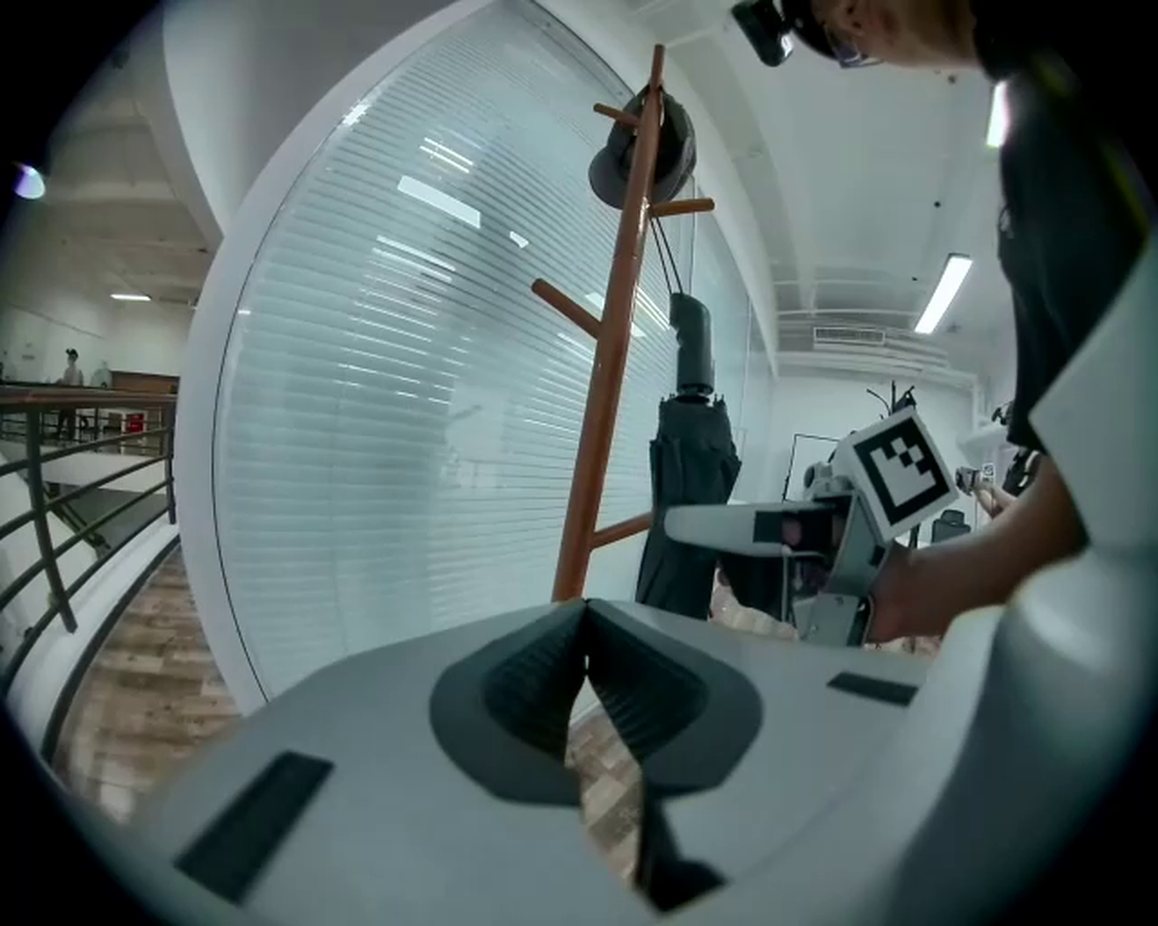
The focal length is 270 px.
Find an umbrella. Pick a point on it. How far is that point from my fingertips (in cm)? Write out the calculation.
Where the fingertips would meet: pixel (599, 588), depth ≈ 11.0 cm
Umbrella: pixel (693, 451), depth ≈ 18.9 cm
Forward = object depth - fingertip depth = 18.9 - 11.0 = 7.9 cm
Right of the fingertips ≈ 7.4 cm
Down from the fingertips ≈ -6.2 cm
Distance = √(forward² + right² + down²) = √(7.9² + 7.4² + (-6.2)²) = 12.5 cm
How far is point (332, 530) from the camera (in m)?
0.291
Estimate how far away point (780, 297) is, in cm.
250.4
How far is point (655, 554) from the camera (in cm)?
19.5
